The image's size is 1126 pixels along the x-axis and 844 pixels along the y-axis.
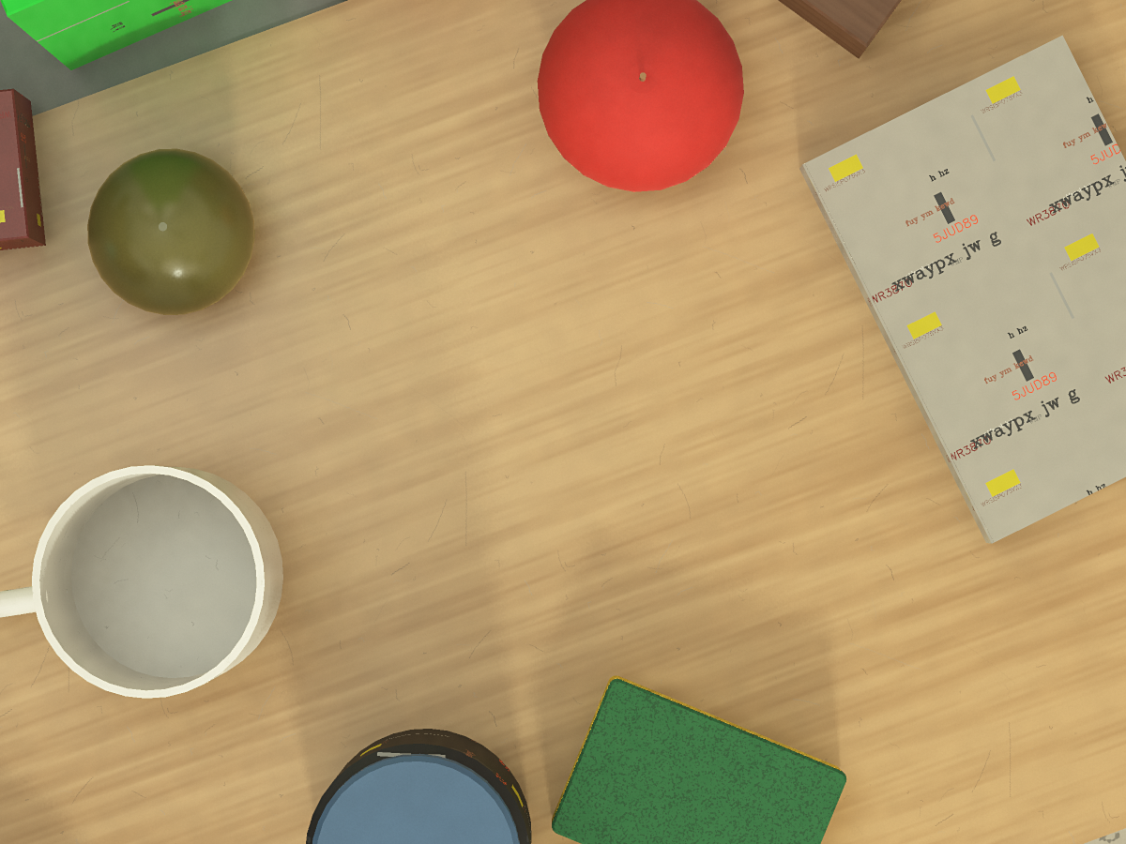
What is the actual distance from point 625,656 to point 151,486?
0.20 metres

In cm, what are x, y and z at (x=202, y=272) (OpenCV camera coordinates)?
(-14.2, -5.9, 155.2)

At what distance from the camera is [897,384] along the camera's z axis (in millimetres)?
1609

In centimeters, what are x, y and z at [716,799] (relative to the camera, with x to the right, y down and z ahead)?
(6.1, 15.1, 157.3)

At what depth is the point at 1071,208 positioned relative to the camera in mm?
1588

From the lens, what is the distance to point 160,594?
1.60m

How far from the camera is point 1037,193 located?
1.59m

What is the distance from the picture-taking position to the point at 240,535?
1604mm

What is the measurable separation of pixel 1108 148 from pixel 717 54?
168mm

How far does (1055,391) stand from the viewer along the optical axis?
1.59 metres

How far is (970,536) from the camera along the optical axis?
1.61 meters

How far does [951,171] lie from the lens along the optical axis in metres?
1.59

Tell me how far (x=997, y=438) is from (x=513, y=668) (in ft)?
0.71

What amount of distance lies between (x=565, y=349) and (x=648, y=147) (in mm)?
108
